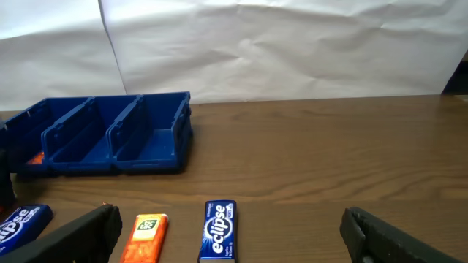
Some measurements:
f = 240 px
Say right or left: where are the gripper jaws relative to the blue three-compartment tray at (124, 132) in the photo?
Right.

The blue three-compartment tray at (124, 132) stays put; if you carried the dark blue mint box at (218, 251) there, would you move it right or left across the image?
Left.

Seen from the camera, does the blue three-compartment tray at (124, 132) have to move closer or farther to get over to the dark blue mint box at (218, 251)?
Closer.

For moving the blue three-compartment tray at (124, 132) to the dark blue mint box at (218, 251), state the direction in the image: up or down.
Down.

